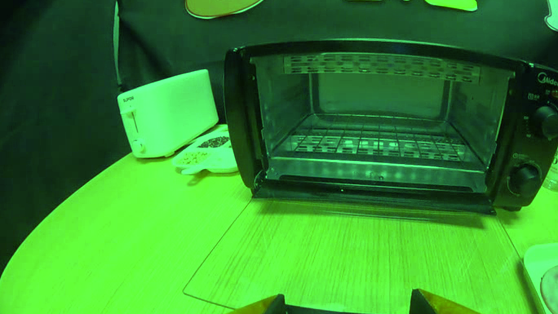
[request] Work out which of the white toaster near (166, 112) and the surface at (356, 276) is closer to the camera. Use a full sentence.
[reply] Depth-wise, of the white toaster near (166, 112) and the surface at (356, 276), the nearer is the surface at (356, 276).
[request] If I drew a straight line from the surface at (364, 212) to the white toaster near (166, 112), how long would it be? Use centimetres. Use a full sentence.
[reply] Measured in 3D, the distance from the surface at (364, 212) to the white toaster near (166, 112) is 42.1cm.
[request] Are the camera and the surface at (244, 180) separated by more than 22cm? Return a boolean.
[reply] True
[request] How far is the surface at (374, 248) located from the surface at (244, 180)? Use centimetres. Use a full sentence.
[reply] The surface at (374, 248) and the surface at (244, 180) are 17.6cm apart.
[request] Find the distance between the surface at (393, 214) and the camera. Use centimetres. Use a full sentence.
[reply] The distance from the camera to the surface at (393, 214) is 26.1cm.
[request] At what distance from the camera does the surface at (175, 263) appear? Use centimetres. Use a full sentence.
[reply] The depth of the surface at (175, 263) is 24.1cm.
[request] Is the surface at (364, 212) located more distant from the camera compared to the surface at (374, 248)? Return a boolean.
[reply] True
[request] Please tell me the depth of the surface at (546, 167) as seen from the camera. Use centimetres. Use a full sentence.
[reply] The depth of the surface at (546, 167) is 16.0cm.
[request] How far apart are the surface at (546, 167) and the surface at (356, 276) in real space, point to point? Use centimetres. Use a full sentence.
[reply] The estimated distance from the surface at (356, 276) to the surface at (546, 167) is 23.7cm.
